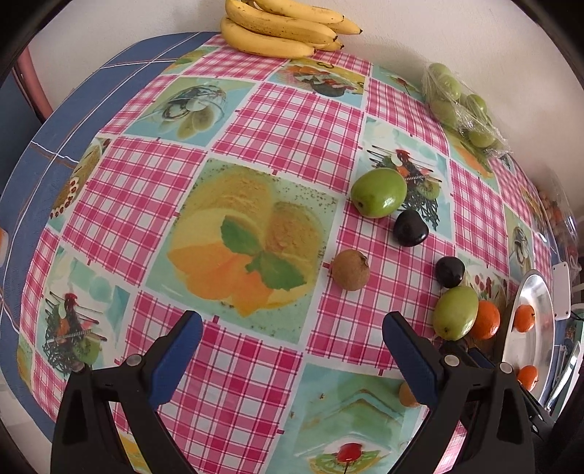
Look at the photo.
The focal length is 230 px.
The spot at x=476, y=284 sits 17 cm from the camera.
The spot at x=426, y=176 sits 20 cm from the camera.
The camera sees the spot at x=361, y=208 at a depth of 16 cm.
